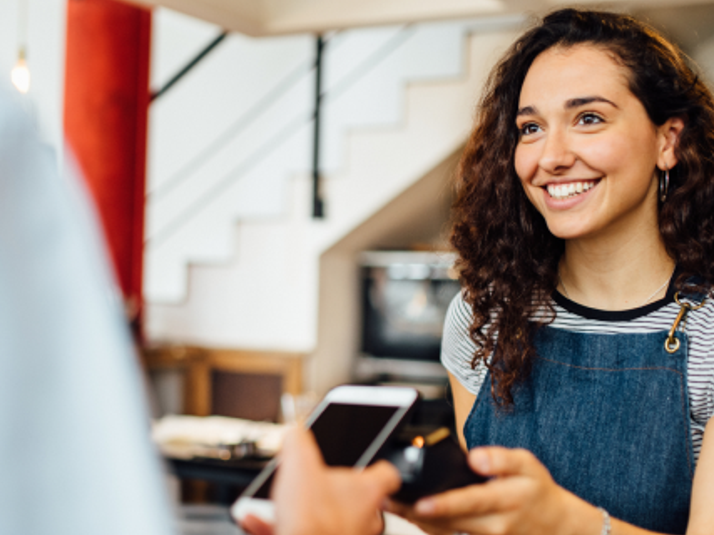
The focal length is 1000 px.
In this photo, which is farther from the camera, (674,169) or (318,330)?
(318,330)

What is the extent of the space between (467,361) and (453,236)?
9.3 inches

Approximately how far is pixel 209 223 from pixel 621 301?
459 centimetres

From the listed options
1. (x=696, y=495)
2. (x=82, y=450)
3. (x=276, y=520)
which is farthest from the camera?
(x=696, y=495)

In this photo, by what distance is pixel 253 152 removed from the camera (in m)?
5.80

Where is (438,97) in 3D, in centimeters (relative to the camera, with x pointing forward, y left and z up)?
(532, -44, 90)

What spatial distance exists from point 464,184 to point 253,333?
13.5 feet

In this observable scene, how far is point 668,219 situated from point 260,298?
4.36 meters

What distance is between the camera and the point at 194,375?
18.6ft

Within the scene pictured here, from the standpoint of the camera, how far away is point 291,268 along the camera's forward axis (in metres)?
5.63

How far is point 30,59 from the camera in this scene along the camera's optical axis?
20.4 ft

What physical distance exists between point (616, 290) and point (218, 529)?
255 cm

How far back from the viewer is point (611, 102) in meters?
1.41

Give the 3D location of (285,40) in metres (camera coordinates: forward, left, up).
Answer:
(5.87, 0.42, 1.34)

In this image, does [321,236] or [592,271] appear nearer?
[592,271]

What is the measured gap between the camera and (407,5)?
152 inches

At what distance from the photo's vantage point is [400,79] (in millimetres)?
5430

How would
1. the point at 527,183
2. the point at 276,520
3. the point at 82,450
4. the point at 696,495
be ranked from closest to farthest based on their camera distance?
the point at 82,450
the point at 276,520
the point at 696,495
the point at 527,183

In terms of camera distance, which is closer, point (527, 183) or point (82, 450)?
point (82, 450)

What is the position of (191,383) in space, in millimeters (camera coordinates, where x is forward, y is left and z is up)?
(5690, 951, -668)

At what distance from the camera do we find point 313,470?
649mm

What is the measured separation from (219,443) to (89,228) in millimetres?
3670

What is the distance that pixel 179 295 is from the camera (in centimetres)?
595
